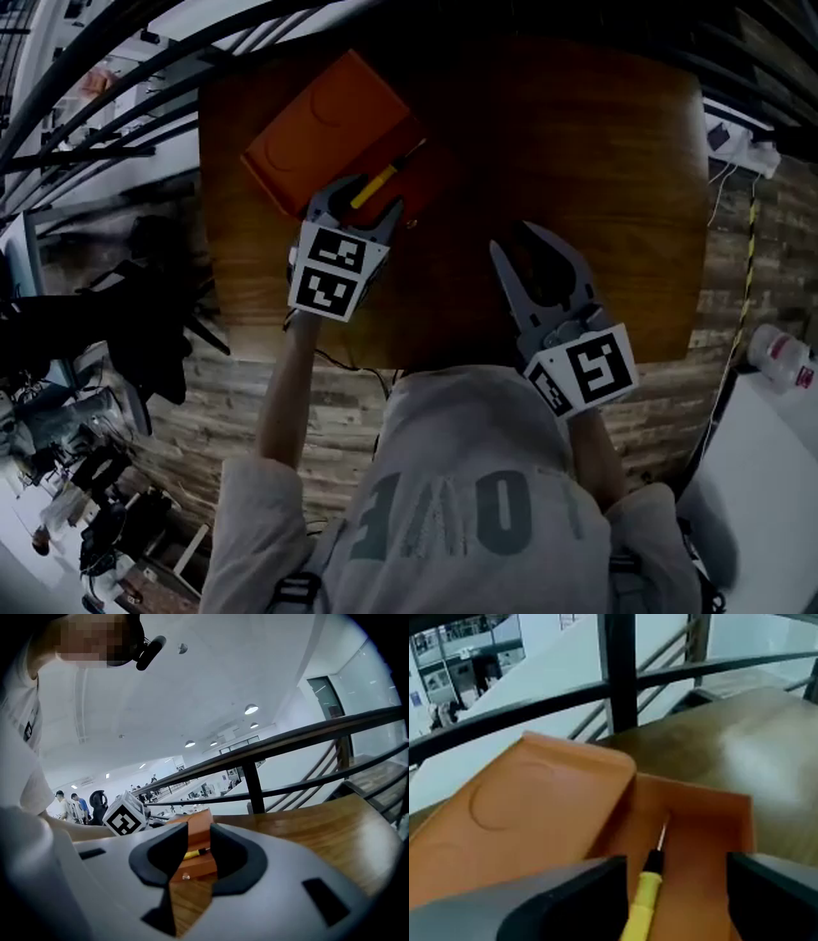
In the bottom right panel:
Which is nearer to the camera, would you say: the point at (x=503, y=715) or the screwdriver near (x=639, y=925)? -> In the depth comparison of the point at (x=503, y=715) and the screwdriver near (x=639, y=925), the closer one is the screwdriver near (x=639, y=925).
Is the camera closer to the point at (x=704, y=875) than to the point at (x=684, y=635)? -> Yes
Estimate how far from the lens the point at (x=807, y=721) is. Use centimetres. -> The camera is separated from the point at (x=807, y=721) by 34.1 cm.
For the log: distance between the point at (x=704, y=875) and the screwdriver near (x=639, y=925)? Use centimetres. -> Going straight from the point at (x=704, y=875) to the screwdriver near (x=639, y=925) covers 6.8 cm.
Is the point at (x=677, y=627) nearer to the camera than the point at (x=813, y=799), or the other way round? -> Of the point at (x=677, y=627) and the point at (x=813, y=799), the one nearer the lens is the point at (x=813, y=799).
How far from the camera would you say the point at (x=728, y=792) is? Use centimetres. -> In this image, the depth of the point at (x=728, y=792) is roughly 18.0 cm.
